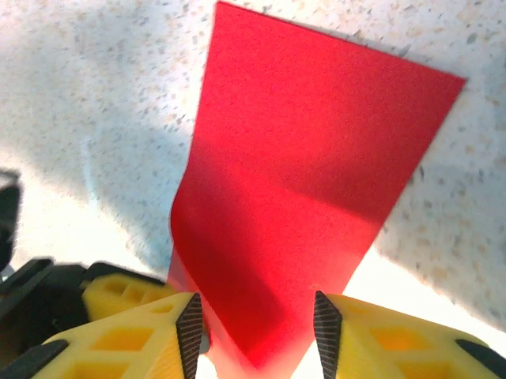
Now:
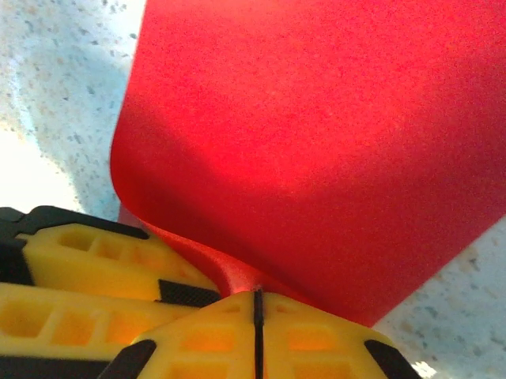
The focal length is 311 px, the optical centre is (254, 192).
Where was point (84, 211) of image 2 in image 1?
[146, 253]
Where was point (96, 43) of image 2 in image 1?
[159, 147]
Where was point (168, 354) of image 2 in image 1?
on the gripper
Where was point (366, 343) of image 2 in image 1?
on the gripper
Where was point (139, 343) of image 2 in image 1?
on the gripper
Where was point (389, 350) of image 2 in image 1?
on the gripper
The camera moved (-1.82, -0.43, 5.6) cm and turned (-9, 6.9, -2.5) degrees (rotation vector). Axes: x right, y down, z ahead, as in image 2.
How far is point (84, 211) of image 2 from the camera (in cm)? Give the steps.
In image 1: (146, 253)
Lens distortion: small
Corrected for the turn = (146, 253) rotated by (9, -6.9, 2.5) degrees = (103, 199)
Disparity in x = 103 - 84 = 19 px
Pixels from centre = 103 - 254 = -151 px
Depth = (focal length * move right - pixels from centre * move ahead) / disparity = (311 * (-1.82) - (-151) * 5.6) / 19 = (-566.02 - (-845.6)) / 19 = 279.58 / 19 = 14.7 cm
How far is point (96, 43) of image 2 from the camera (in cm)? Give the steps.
In image 1: (159, 147)
Lens distortion: small
Corrected for the turn = (159, 147) rotated by (9, -6.9, 2.5) degrees = (115, 87)
Disparity in y = 87 - 43 = 44 px
Pixels from centre = 87 - 192 = -105 px
Depth = (focal length * move down - pixels from centre * move ahead) / disparity = (311 * (-0.43) - (-105) * 5.6) / 44 = (-133.73 - (-588)) / 44 = 454.27 / 44 = 10.3 cm
